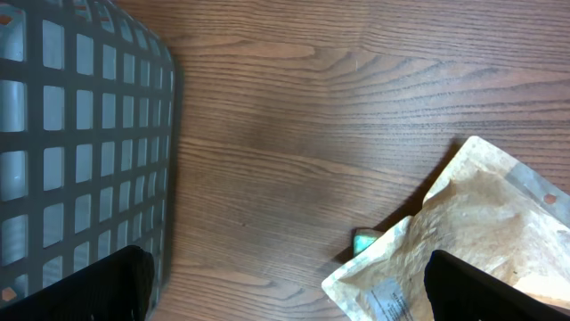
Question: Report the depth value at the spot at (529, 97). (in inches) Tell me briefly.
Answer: 11.3 inches or so.

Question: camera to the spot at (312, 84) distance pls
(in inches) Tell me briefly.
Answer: Roughly 12.7 inches from the viewpoint.

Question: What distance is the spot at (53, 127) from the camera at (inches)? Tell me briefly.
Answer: Its depth is about 6.6 inches.

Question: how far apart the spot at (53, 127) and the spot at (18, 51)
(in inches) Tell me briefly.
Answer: Close to 1.7 inches.

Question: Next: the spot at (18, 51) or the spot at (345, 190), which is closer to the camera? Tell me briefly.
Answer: That would be the spot at (18, 51).

